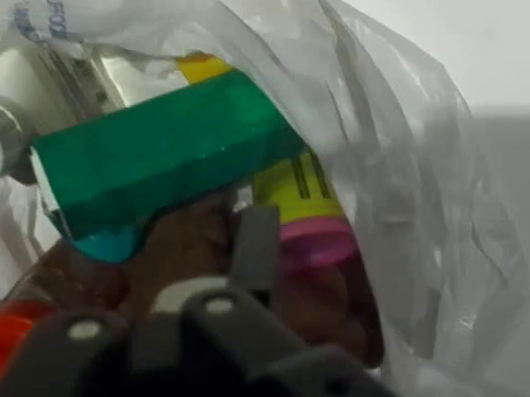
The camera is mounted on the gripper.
1. Is the width of the green block above 20 mm?
Yes
2. The green block — depth?
It's about 323 mm away.
3. the depth at the white bottle at (36, 92)?
It's about 328 mm away.
4. Distance, the green block at (177, 146) to the pink lid at (317, 244)?
They're about 85 mm apart.
5. What is the longest measurement of the green block?
I'd put the green block at 99 mm.
6. Where along the depth axis is the pink lid, counting from the camera?
I'd estimate 366 mm.
